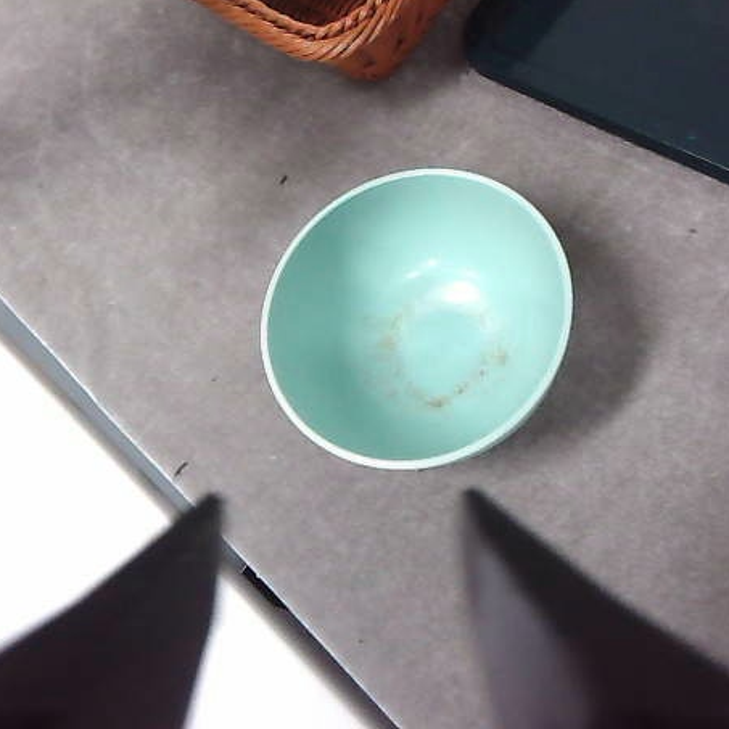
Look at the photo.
Measured left/right from the fingertips, the basket at (366, 34) sits 1.2 centimeters to the right.
Measured from the camera, the basket at (366, 34) is 31.5 centimeters away.
In the gripper frame, the vertical correction needed to align with the basket at (366, 34) is 8.2 centimeters up.
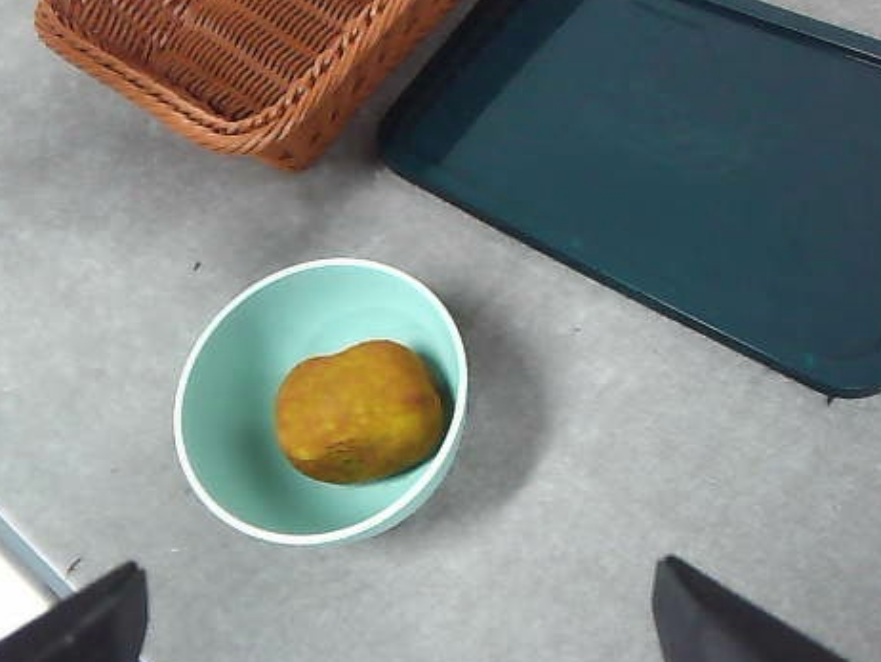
Measured left/right from the fingertips, the round teal-green glazed bowl at (235, 479) sits 6.9 centimeters to the left.
Measured from the camera, the round teal-green glazed bowl at (235, 479) is 35.6 centimeters away.
